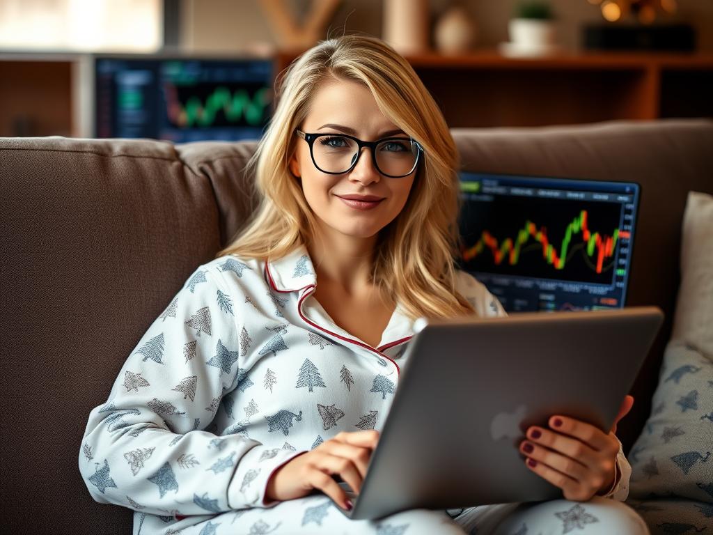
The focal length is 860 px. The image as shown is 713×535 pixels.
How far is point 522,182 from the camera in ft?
5.45

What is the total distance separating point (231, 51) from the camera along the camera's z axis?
3521mm

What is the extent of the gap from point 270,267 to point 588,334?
0.58m

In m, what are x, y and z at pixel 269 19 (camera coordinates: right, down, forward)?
(-0.35, -1.01, 3.52)

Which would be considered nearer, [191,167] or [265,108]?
[191,167]

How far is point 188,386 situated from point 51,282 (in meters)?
0.27

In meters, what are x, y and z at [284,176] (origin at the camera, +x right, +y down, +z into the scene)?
(-0.12, -0.15, 1.42)

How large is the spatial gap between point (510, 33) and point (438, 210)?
238 centimetres

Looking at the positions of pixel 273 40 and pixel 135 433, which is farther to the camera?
pixel 273 40

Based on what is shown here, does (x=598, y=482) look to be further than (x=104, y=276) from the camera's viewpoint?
No

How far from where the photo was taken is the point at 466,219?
1704 millimetres

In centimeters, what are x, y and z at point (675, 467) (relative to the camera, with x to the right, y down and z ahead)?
(53, 33, 144)

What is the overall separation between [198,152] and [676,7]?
2.83 m

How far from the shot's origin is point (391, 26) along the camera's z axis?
134 inches

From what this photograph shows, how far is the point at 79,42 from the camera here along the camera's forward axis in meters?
3.49

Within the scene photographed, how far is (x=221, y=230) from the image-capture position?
1494 millimetres

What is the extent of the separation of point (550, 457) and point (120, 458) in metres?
0.56

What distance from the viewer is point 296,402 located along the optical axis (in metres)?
1.25

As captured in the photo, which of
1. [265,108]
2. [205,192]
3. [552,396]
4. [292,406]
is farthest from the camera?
[265,108]

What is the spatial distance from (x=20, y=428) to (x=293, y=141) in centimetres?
61

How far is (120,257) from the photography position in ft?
4.42

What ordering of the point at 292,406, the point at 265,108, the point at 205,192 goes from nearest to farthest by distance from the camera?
the point at 292,406, the point at 205,192, the point at 265,108

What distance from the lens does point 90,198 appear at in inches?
53.1
